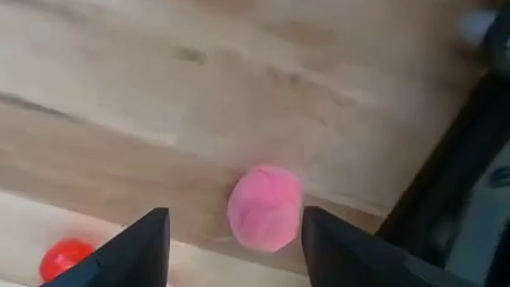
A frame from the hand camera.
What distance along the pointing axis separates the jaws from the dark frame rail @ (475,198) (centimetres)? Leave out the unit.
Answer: 2.7
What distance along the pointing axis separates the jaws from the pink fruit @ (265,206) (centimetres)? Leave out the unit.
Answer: 4.2
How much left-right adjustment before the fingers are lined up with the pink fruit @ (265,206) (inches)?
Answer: 0.6 right
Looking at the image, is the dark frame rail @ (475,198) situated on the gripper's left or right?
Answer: right
